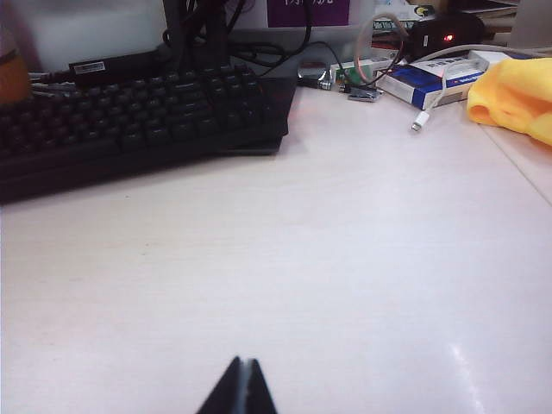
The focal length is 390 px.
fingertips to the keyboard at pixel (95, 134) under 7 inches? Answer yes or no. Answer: No
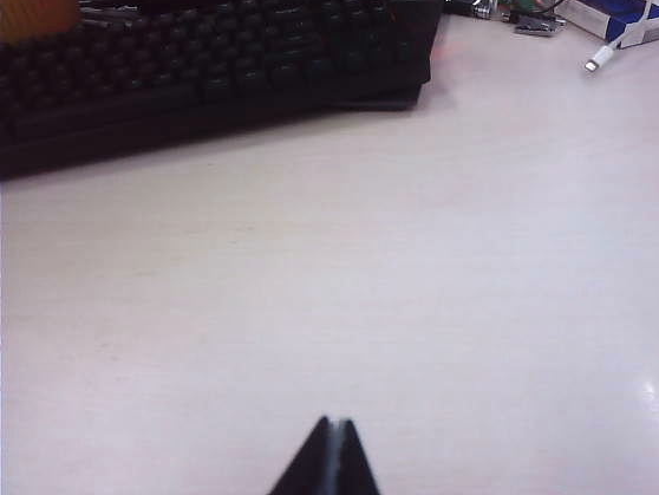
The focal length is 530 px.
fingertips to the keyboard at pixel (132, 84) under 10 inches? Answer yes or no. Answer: No
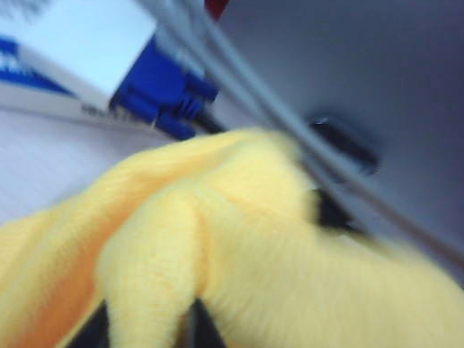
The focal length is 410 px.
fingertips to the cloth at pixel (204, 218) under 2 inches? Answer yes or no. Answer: Yes
